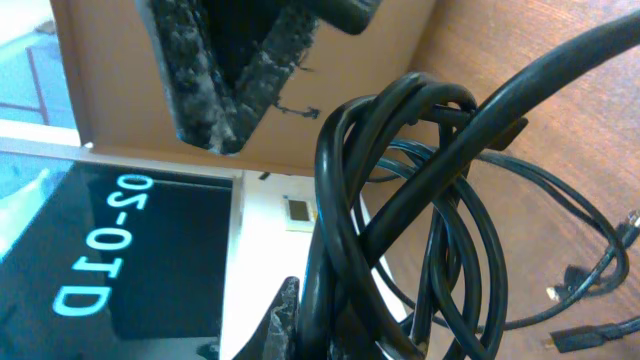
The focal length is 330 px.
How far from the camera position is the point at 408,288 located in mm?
734

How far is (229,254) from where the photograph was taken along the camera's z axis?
0.77 metres

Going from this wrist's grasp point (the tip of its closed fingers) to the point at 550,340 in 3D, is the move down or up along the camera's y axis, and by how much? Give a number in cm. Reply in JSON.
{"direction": "down", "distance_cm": 17.2}

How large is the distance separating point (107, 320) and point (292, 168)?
608 millimetres

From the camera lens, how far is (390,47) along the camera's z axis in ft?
2.68

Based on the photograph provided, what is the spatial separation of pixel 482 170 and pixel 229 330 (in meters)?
0.55

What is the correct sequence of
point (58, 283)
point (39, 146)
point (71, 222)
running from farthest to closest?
point (39, 146), point (71, 222), point (58, 283)

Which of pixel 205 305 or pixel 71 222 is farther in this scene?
pixel 71 222

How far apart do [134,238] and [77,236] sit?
115mm

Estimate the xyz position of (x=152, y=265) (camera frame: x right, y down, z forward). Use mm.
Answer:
(-370, 187, 710)

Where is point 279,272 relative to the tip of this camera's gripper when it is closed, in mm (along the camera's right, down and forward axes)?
(-91, 172, 632)

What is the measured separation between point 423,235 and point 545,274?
28.4 centimetres

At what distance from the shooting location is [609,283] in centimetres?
35.9

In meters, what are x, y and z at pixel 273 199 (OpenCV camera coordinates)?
(-0.132, 0.053, 0.915)

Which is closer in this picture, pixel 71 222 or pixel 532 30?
pixel 532 30

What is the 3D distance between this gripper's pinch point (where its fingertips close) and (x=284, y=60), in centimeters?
7.1

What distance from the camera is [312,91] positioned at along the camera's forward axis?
0.87 m

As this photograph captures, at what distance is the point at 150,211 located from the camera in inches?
32.56

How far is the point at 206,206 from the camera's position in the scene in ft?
2.91

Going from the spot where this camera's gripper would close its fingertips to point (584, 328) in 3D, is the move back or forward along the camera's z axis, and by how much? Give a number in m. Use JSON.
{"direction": "forward", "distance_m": 0.282}

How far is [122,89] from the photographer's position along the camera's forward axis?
807 millimetres

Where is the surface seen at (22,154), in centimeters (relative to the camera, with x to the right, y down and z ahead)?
(-80.3, -7.0, 86.5)

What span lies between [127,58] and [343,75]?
0.53 metres

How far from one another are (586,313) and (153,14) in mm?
504

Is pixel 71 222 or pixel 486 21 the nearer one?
pixel 486 21

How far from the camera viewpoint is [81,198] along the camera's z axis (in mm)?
801

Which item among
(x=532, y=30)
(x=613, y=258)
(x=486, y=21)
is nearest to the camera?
(x=613, y=258)
